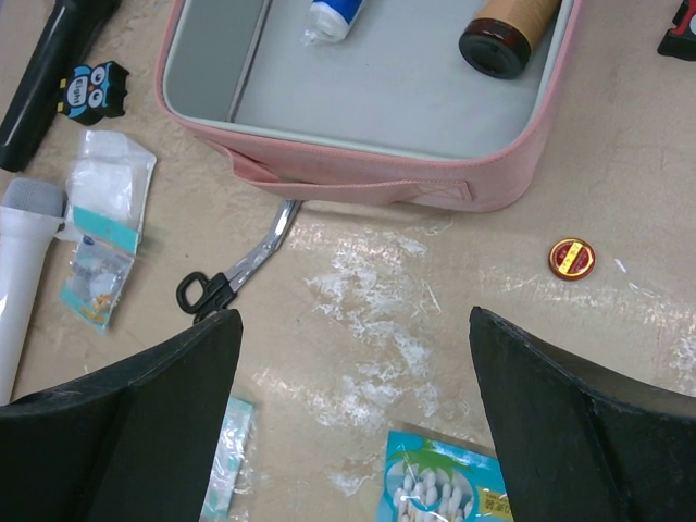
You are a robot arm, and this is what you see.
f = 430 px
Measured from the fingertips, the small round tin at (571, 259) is 0.173 m away.
